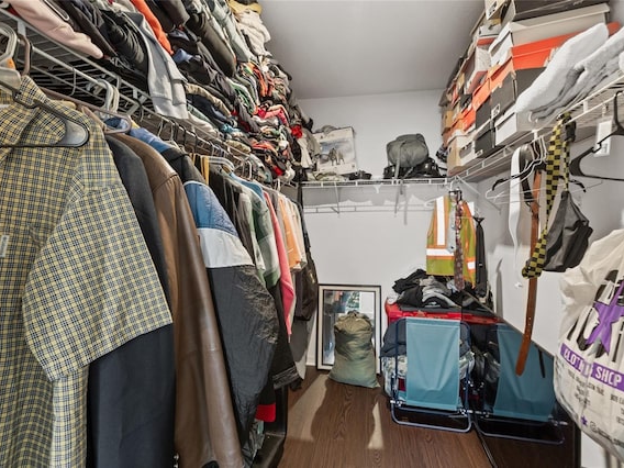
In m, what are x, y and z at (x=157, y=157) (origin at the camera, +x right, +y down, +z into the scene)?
(-0.35, -0.17, 0.65)

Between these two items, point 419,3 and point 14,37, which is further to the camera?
point 419,3

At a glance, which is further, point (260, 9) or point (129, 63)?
point (260, 9)

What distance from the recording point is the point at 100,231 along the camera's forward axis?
19.1 inches

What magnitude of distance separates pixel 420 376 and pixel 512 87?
1792 mm

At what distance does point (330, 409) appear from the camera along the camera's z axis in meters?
2.13

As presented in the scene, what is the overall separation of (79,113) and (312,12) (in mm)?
1699

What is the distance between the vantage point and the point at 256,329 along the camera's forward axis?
65 centimetres

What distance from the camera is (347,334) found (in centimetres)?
241

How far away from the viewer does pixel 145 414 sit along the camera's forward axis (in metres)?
0.49

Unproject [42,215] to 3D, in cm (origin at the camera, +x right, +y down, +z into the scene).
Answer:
(-49, -3, 52)

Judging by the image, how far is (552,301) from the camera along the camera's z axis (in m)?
1.30

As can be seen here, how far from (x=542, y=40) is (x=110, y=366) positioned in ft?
5.76

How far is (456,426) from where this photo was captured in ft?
6.44

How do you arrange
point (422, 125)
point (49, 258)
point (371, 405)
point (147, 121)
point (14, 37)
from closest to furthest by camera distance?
point (49, 258)
point (14, 37)
point (147, 121)
point (371, 405)
point (422, 125)

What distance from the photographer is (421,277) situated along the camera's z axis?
248 centimetres

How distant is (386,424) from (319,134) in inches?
97.9

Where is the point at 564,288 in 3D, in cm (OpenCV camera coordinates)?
(67, 14, 76)

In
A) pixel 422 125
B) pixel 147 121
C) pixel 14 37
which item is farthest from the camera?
pixel 422 125

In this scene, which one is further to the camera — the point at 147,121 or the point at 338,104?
the point at 338,104

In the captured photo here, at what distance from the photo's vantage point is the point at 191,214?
25.6 inches

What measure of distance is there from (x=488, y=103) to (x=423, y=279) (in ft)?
4.67

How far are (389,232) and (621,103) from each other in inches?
78.1
